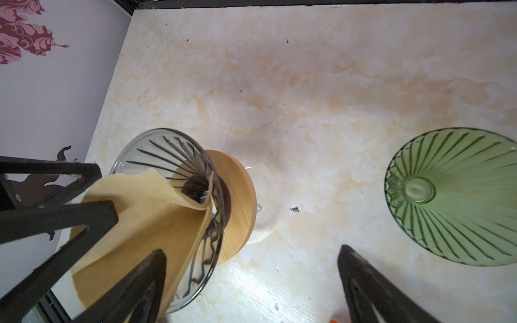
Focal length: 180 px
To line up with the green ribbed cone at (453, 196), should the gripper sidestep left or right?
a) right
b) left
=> a) right
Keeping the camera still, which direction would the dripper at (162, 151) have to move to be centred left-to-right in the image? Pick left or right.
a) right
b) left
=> a) right
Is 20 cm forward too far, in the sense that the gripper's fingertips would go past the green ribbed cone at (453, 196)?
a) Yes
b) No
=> a) Yes
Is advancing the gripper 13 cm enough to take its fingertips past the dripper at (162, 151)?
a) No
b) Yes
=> b) Yes
